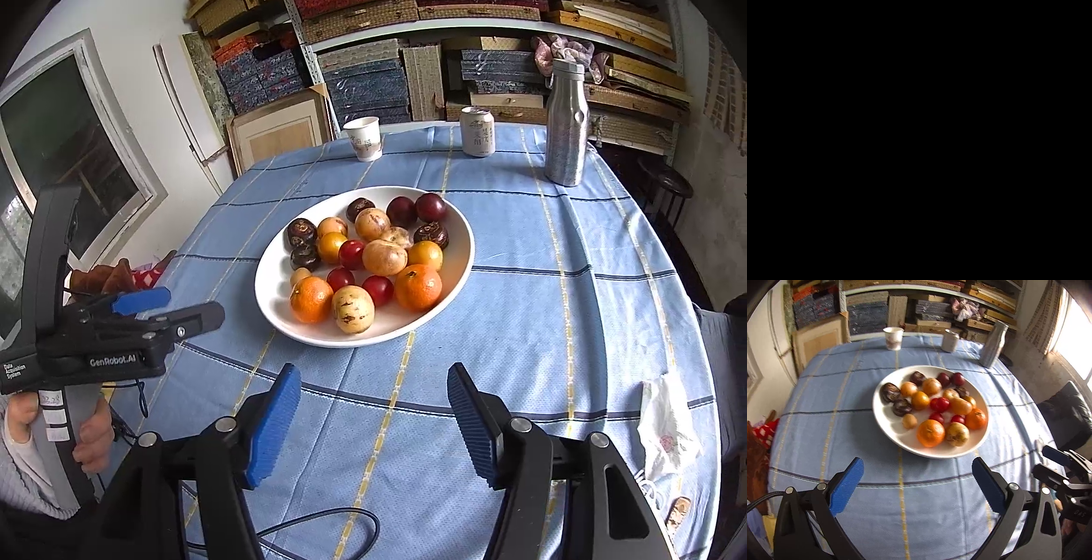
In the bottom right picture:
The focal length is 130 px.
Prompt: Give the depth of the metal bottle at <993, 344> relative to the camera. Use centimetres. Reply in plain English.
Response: The z-distance from the camera to the metal bottle at <993, 344> is 38.2 centimetres.

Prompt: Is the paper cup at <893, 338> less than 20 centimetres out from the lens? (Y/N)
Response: N

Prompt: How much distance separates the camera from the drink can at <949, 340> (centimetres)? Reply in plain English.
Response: Looking through the camera, the drink can at <949, 340> is about 44.0 centimetres away.

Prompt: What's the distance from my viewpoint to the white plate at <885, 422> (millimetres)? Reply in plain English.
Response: The range from the camera to the white plate at <885, 422> is 247 millimetres.

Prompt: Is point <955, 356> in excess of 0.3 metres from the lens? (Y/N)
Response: Y

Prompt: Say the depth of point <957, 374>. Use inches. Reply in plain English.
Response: The depth of point <957, 374> is 12.4 inches.

